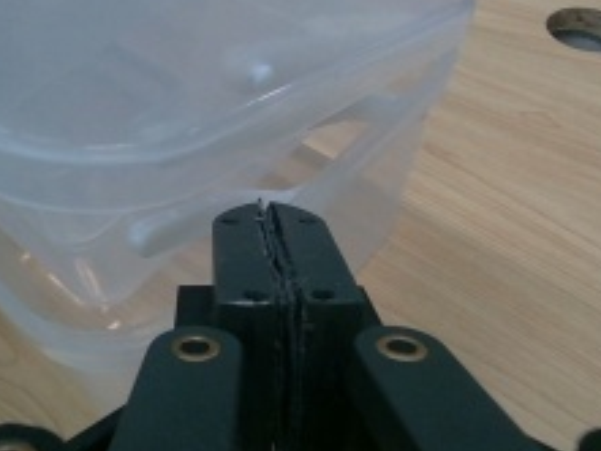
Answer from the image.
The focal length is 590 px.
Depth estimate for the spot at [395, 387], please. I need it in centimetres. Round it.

About 7 centimetres.

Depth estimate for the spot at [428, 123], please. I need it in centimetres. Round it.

About 34 centimetres.

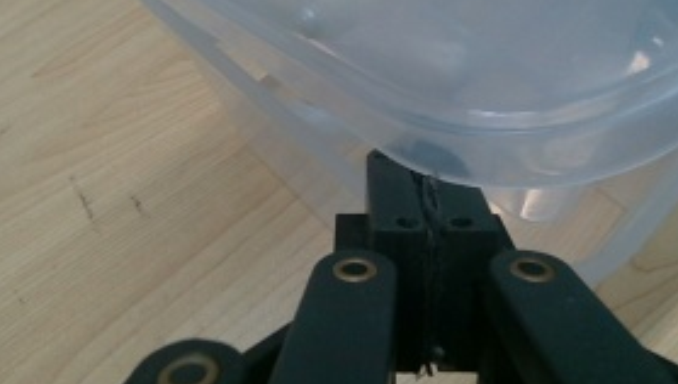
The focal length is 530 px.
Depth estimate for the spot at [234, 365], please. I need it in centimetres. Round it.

About 6 centimetres.

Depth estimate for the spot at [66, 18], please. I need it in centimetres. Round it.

About 38 centimetres.

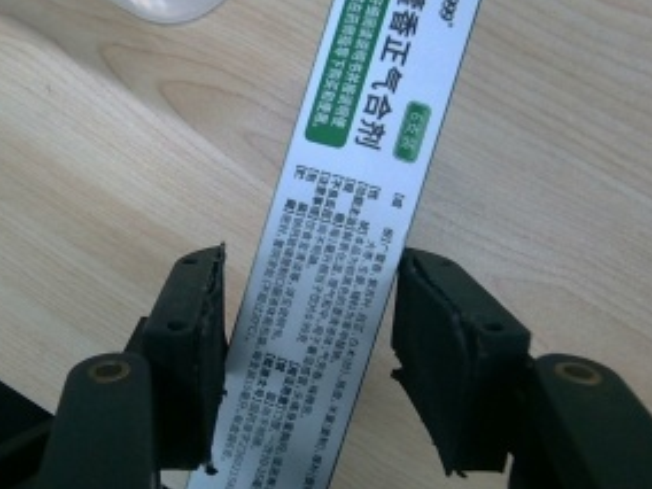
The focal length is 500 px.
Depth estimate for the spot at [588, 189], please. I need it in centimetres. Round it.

About 20 centimetres.

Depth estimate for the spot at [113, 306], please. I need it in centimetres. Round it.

About 19 centimetres.

